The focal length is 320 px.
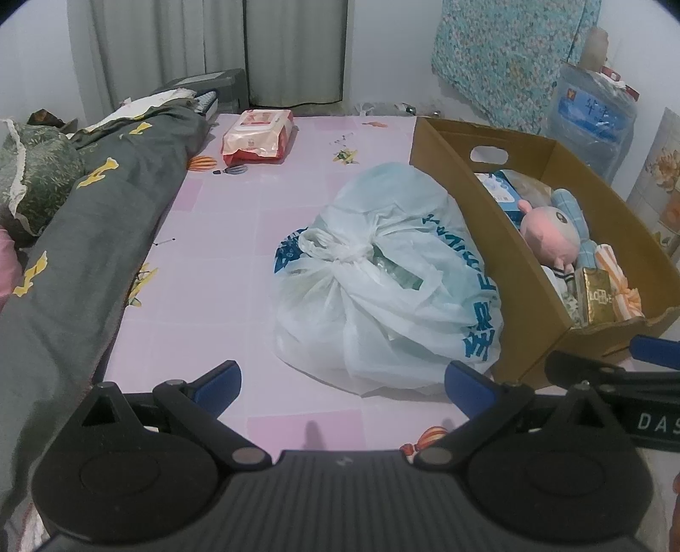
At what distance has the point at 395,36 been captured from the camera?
1556mm

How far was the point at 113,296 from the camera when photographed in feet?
0.933

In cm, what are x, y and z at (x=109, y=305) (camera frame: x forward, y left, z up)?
(27.7, 25.2, -1.4)

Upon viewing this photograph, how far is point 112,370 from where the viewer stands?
249 millimetres

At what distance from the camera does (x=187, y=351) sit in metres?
0.274

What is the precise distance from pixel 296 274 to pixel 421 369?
0.140 metres

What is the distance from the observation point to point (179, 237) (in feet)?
1.227

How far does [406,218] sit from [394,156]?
355 millimetres

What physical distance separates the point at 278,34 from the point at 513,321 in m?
2.379

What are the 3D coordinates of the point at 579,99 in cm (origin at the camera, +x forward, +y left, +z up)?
(55.7, -64.3, 52.4)

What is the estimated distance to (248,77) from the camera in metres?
1.878

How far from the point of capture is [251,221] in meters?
0.407

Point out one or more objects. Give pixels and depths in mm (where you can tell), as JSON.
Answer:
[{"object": "grey quilt", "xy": [85, 238], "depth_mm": 286}, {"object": "pink wipes pack", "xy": [259, 138], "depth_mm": 499}, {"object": "green pillow", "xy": [34, 183]}, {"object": "tied white plastic bag", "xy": [383, 280], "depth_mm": 237}, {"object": "box", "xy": [502, 238], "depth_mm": 250}]

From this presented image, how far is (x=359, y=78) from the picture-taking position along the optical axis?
72.56 inches

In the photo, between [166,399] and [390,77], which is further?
[390,77]

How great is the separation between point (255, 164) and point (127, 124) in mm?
420

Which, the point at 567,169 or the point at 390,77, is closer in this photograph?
the point at 567,169

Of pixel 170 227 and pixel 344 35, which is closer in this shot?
pixel 170 227
